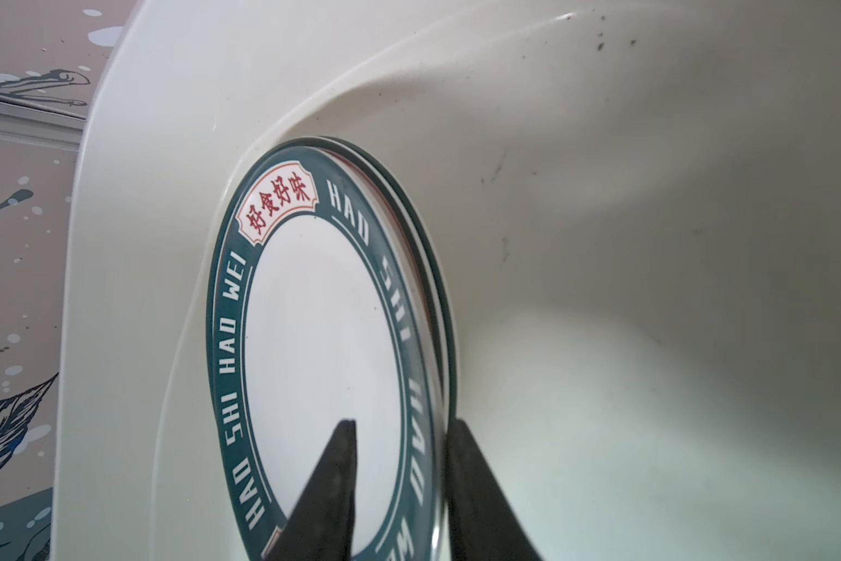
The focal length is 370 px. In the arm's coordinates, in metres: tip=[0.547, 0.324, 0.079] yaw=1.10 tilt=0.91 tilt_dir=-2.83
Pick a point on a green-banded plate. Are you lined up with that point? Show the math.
Green-banded plate: at (320, 313)
Going straight down, the gripper lands at: (417, 427)
Error right in the image ≈ -0.072 m
Error up in the image ≈ 0.023 m
Image right, in the arm's axes = (cos(yaw), sin(yaw)) = (cos(1.10), sin(1.10)) = (0.454, 0.891)
Image up, in the arm's axes = (-sin(yaw), cos(yaw)) = (-0.891, 0.454)
Move = error right × image right + error up × image up = -0.072 × (0.454, 0.891) + 0.023 × (-0.891, 0.454) = (-0.053, -0.054) m
New position = tip + move = (0.547, 0.324) + (-0.053, -0.054) = (0.494, 0.270) m
Length of the move = √((-0.053)² + (-0.054)²) = 0.076 m
Lined up (within 0.02 m)? 0.076 ≥ 0.02, so no
